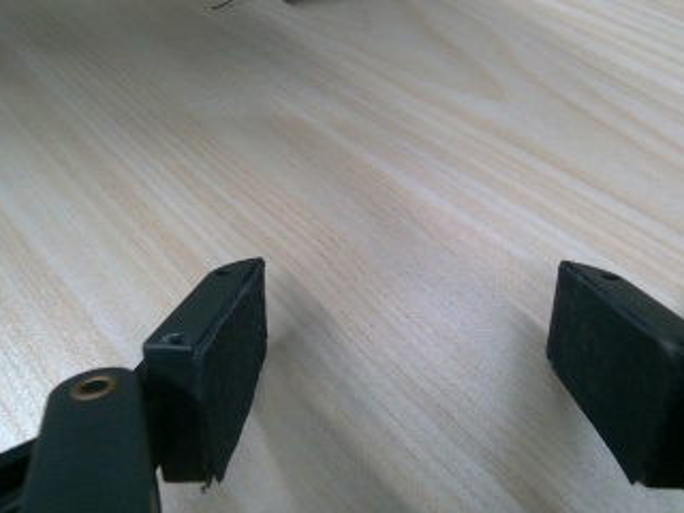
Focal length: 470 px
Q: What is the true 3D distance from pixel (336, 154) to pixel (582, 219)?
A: 71 mm
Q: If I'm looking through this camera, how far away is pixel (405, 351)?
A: 107 mm
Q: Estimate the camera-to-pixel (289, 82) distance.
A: 154 mm
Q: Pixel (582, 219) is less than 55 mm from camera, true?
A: No
